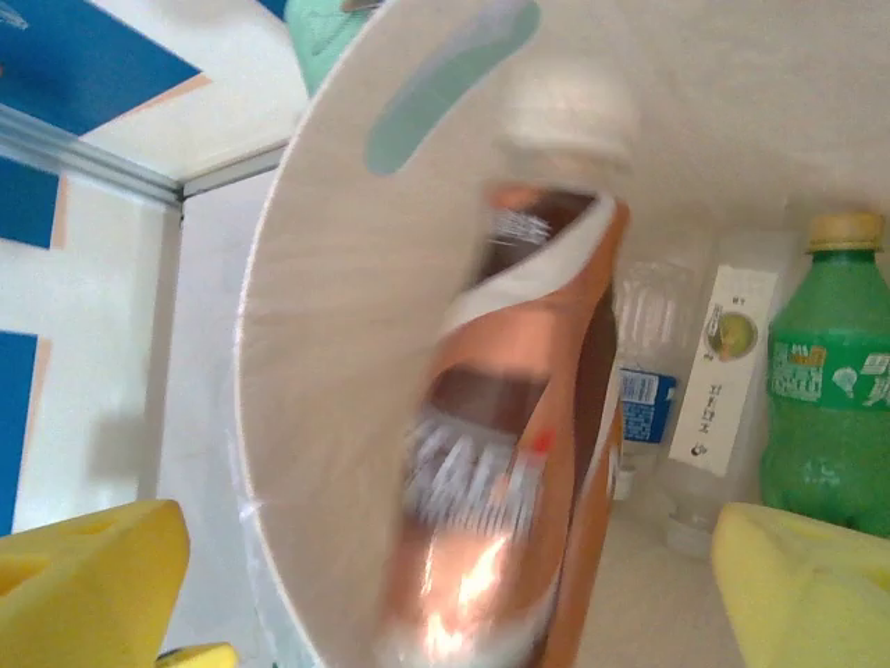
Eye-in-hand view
Prompt: Would pushing the green bottle seen at (821, 376) toward the gripper mean moving it rightward in the camera's view?
[A] yes
[B] no
Response: B

Prompt: To line up the gripper with the green bottle seen at (821, 376), which way, right or left, should the gripper be moved in the camera's view?
[A] right
[B] left
Response: A

Prompt: In a camera coordinate system whose z axis points into the scene, would the green bottle seen at (821, 376) sit at a higher z than the red-brown bottle seen at (515, 459)?
[A] yes
[B] no
Response: A

